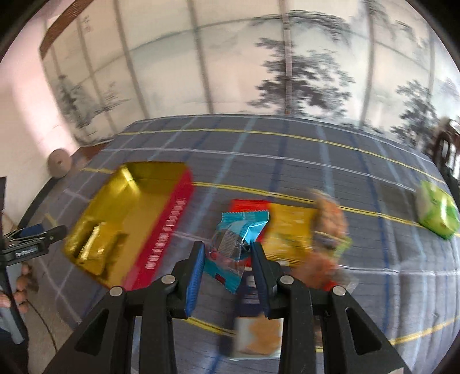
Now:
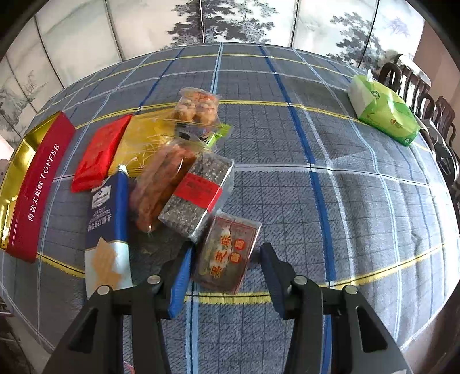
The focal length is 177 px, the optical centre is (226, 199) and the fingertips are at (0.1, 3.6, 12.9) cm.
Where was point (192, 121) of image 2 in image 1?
[333, 236]
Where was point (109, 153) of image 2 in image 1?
[258, 237]
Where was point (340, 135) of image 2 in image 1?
[406, 242]
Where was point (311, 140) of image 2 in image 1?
[388, 249]
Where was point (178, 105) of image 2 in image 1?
[320, 216]
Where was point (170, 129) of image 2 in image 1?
[309, 232]
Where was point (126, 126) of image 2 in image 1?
[270, 215]
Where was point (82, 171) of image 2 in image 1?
[228, 245]
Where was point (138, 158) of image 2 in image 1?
[288, 251]
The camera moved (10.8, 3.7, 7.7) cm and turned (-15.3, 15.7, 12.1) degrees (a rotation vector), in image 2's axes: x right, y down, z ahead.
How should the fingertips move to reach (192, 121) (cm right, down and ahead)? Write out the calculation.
In image 1: (333, 236)
Lens distortion: too large to triangulate
Depth: about 14.9 cm
Right of the camera: about -3.1 cm
Down from the camera: about -7.1 cm
From the fingertips = (right, down, depth) - fingertips = (-3.1, -7.1, 14.9) - (0.1, 3.6, 12.9) = (-3.2, -10.7, 2.0) cm
Between the fingers? no
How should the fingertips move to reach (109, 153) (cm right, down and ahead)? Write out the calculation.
In image 1: (258, 237)
Lens distortion: too large to triangulate
Depth: about 15.5 cm
Right of the camera: about -12.6 cm
Down from the camera: about -4.9 cm
From the fingertips = (right, down, depth) - fingertips = (-12.6, -4.9, 15.5) - (0.1, 3.6, 12.9) = (-12.7, -8.5, 2.6) cm
Between the fingers? no
